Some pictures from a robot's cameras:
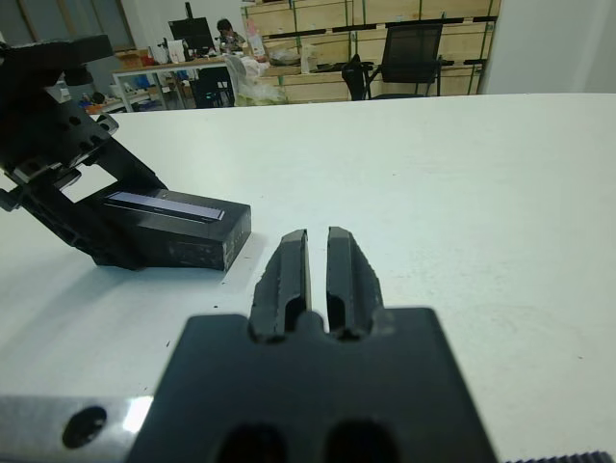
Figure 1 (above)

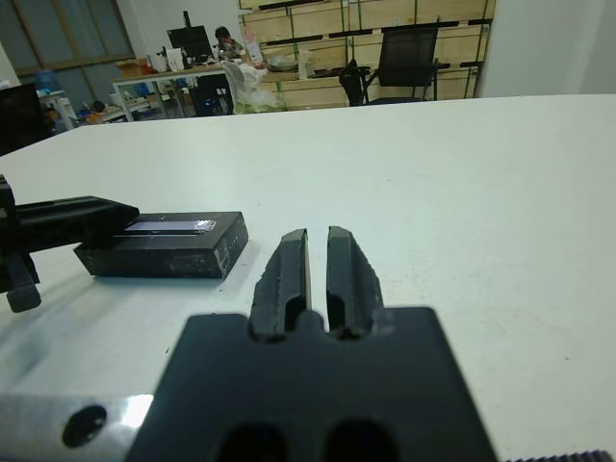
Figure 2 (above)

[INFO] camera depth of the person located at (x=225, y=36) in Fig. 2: 3.204 metres
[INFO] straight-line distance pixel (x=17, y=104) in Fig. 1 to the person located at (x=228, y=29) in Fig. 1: 3.910 metres
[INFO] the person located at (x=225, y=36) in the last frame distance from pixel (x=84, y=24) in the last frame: 1.966 metres
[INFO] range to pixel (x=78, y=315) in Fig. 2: 0.195 metres
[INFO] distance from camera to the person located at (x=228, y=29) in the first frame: 3.180 metres
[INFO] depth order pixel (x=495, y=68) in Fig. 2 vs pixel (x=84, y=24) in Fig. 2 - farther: Pixel (x=84, y=24) in Fig. 2
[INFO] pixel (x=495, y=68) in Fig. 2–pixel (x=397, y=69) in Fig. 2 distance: 0.677 metres
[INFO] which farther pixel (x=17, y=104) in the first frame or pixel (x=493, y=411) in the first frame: Pixel (x=17, y=104) in the first frame
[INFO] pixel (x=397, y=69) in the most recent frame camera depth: 2.019 metres
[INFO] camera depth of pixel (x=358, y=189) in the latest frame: 0.311 metres
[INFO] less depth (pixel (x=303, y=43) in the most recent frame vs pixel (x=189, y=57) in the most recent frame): Pixel (x=303, y=43) in the most recent frame
